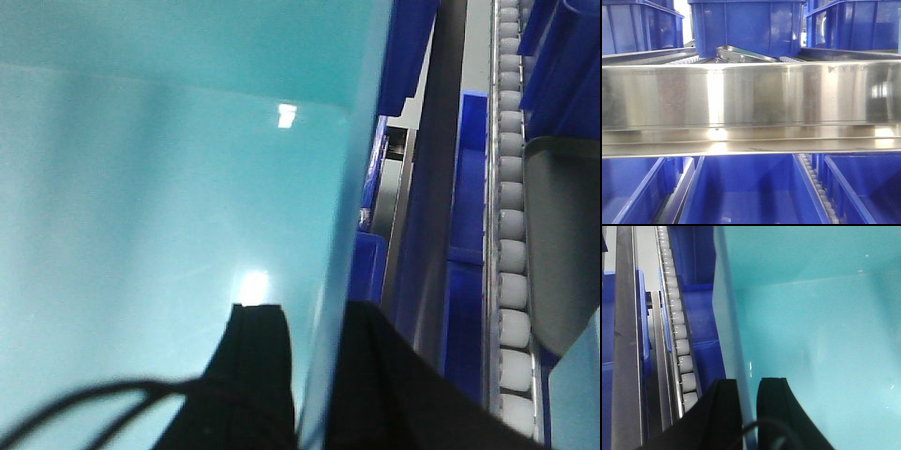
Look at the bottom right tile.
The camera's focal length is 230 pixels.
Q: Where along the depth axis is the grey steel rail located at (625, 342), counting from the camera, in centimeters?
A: approximately 37.5 cm
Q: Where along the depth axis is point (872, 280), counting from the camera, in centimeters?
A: approximately 25.3 cm
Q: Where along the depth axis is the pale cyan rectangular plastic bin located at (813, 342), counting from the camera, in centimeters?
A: approximately 22.7 cm
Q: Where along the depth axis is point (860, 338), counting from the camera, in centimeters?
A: approximately 23.2 cm
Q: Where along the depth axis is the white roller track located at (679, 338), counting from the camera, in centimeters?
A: approximately 44.1 cm
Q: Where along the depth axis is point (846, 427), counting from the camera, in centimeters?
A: approximately 21.5 cm
